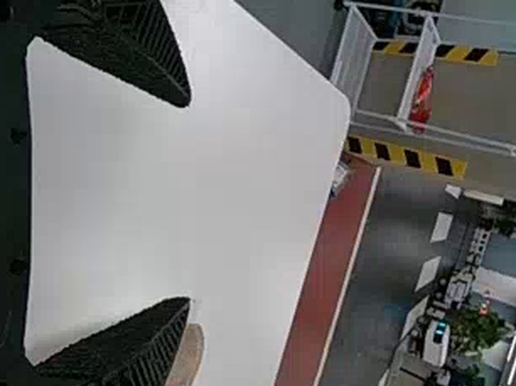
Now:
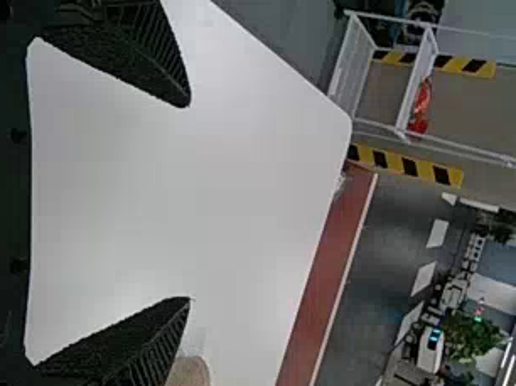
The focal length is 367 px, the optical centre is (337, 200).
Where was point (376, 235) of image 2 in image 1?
[380, 228]
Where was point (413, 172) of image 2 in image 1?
[416, 164]
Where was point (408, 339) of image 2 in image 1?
[414, 333]
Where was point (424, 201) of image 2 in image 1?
[427, 193]
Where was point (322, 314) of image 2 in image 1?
[327, 308]
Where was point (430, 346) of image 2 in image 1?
[436, 339]
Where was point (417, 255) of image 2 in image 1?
[421, 249]
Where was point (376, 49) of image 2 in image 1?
[377, 40]
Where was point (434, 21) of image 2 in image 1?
[434, 10]
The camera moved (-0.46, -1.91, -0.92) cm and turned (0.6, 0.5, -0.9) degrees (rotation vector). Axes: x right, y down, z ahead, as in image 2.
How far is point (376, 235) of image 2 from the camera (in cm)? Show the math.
Match in image 1: (380, 228)
Lens distortion: small
Corrected for the turn = (380, 228) rotated by (-0.6, -0.5, 0.9) degrees = (376, 232)
Parallax in y = 232 − 235 = -3 px, too small to triangulate
Depth by eye ≈ 376.6 cm
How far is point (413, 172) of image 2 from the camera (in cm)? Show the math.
Match in image 1: (416, 164)
Lens distortion: small
Corrected for the turn = (416, 164) rotated by (-0.6, -0.5, 0.9) degrees = (413, 169)
Parallax in y = 169 − 172 = -3 px, too small to triangulate
Depth by eye ≈ 212.2 cm
